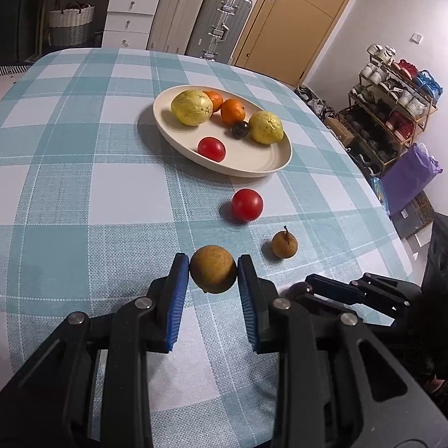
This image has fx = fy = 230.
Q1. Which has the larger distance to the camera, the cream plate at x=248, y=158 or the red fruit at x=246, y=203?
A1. cream plate

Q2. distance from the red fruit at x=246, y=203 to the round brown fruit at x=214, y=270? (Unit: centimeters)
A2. 14.1

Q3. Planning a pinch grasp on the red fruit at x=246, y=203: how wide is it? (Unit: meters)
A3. 0.035

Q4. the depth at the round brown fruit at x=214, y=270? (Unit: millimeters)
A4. 111

